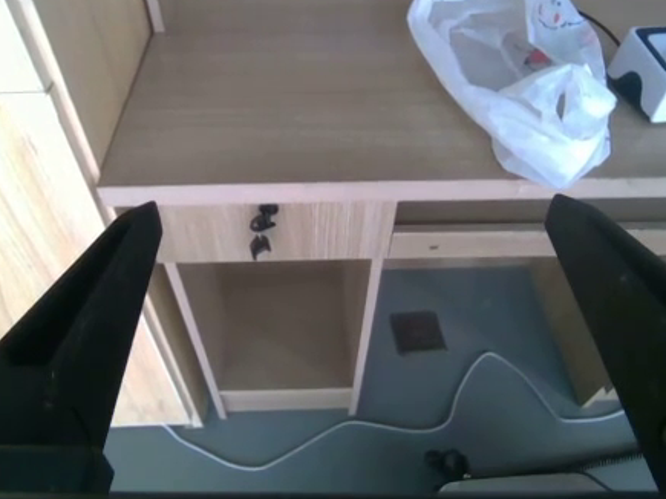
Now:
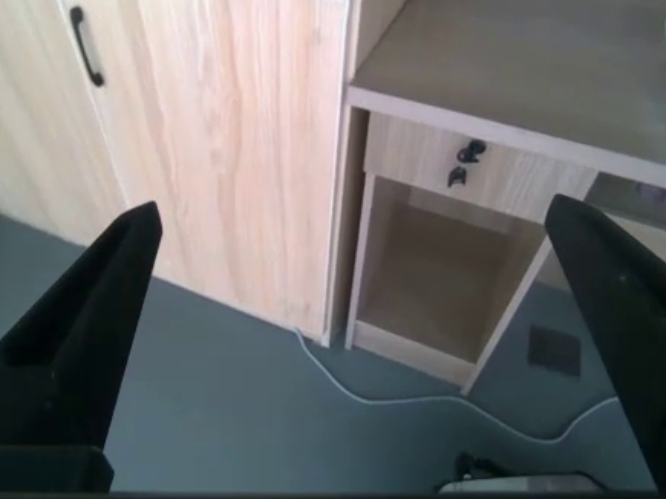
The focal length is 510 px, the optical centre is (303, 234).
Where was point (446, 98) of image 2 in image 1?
[215, 169]
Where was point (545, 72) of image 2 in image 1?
[313, 102]
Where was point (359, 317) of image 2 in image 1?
[221, 388]
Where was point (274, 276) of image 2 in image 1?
hidden
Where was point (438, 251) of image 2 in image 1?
[281, 280]
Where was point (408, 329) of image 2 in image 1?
[276, 378]
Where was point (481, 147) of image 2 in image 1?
[273, 209]
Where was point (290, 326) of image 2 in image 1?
[151, 424]
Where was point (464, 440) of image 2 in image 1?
[367, 462]
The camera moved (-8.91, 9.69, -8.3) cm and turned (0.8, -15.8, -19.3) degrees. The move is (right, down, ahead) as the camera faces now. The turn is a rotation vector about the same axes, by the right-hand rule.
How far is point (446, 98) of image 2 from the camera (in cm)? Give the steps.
Match in image 1: (215, 169)
Lens distortion: small
Without the rotation = (215, 169) rotated by (-0.8, 15.8, 19.3) degrees = (379, 175)
Parallax in y = 175 - 98 = 77 px
Pixels from centre = 175 - 234 = -59 px
Depth = (focal length * move down - pixels from centre * move ahead) / parallax = (510 * 9.69 - (-59) * (-8.3)) / 77 = (4941.9 - 489.7) / 77 = 4452.2 / 77 = 57.8 cm
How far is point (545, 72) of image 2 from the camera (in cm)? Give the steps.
Match in image 1: (313, 102)
Lens distortion: small
Without the rotation = (313, 102) rotated by (-0.8, 15.8, 19.3) degrees = (501, 138)
Parallax in y = 138 - 72 = 66 px
Pixels from centre = 138 - 234 = -96 px
Depth = (focal length * move down - pixels from centre * move ahead) / parallax = (510 * 9.69 - (-96) * (-8.3)) / 66 = (4941.9 - 796.8) / 66 = 4145.1 / 66 = 62.8 cm
